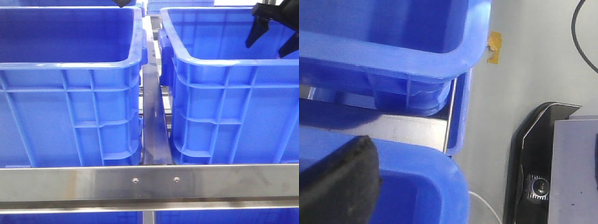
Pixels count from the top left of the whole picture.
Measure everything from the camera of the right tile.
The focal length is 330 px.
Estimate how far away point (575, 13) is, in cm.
49.1
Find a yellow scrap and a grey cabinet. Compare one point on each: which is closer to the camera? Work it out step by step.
Yellow scrap: pixel (495, 46), depth ≈ 119.8 cm
Grey cabinet: pixel (587, 191), depth ≈ 74.6 cm
Depths: 74.6 < 119.8
Closer to the camera: grey cabinet
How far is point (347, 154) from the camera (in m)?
0.088
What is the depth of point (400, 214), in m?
0.309
